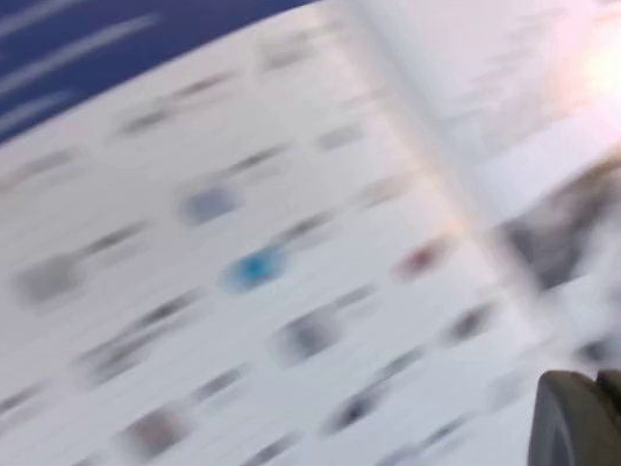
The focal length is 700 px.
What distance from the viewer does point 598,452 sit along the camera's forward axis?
83 mm

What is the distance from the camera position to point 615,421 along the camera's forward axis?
0.091m

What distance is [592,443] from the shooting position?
0.280 ft

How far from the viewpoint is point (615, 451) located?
0.273ft

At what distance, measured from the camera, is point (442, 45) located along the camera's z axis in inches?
10.71

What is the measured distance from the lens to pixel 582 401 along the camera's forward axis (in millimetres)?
97

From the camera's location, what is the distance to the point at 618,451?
83 mm

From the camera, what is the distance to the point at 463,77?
0.274 metres
